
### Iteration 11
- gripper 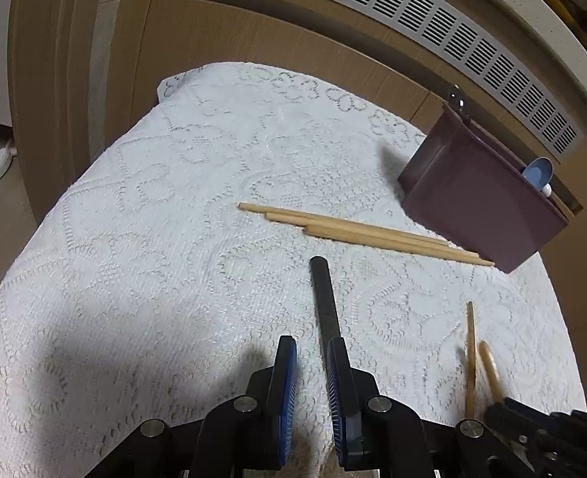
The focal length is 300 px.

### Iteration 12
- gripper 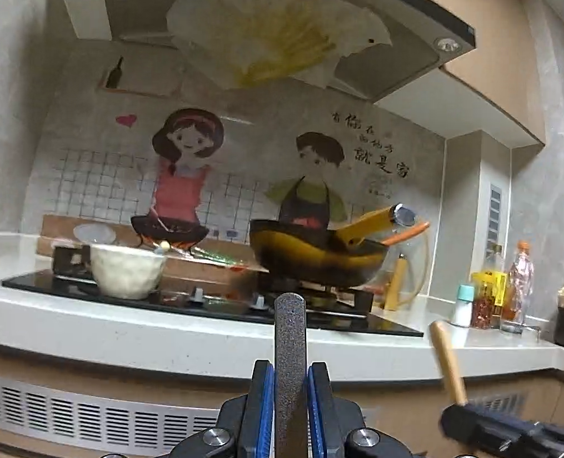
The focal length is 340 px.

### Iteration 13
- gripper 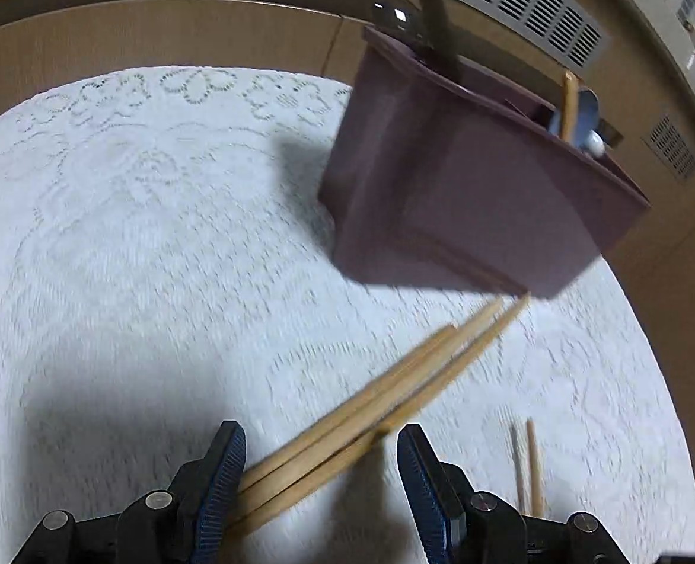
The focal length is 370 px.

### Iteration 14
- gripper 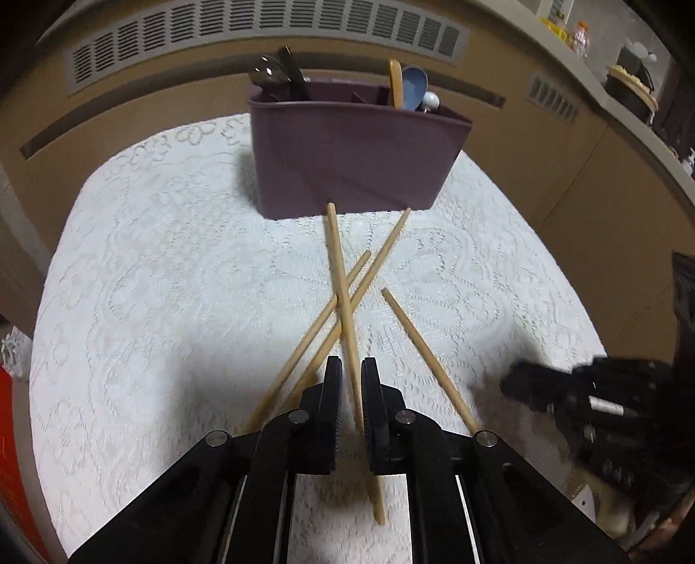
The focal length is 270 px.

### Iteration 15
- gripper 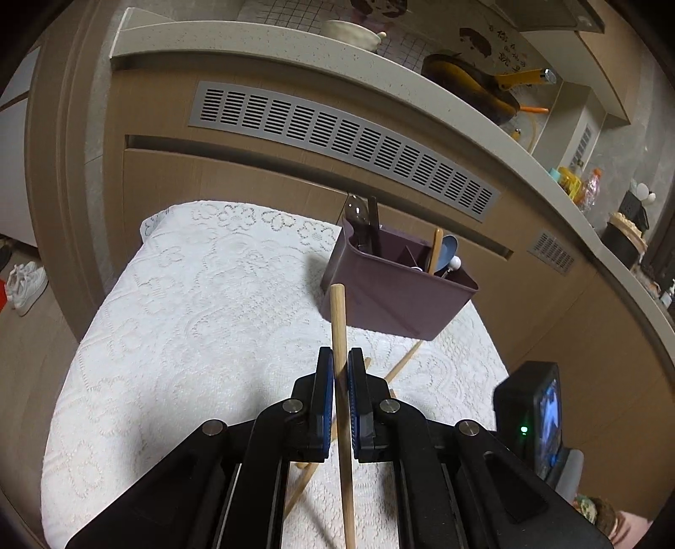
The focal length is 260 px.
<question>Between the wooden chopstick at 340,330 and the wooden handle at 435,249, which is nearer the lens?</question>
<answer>the wooden chopstick</answer>
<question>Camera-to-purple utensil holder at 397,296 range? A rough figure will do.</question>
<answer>30 cm</answer>
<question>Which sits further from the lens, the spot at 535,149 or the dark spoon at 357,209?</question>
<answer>the spot at 535,149</answer>
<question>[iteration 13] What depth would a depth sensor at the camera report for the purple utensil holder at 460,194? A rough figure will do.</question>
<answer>14 cm</answer>
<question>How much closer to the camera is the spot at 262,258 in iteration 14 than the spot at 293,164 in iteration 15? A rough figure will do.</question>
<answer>20 cm</answer>
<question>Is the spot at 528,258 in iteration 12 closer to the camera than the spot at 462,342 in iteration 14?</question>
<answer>no</answer>
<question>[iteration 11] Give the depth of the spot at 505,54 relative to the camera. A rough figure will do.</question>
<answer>30 cm</answer>
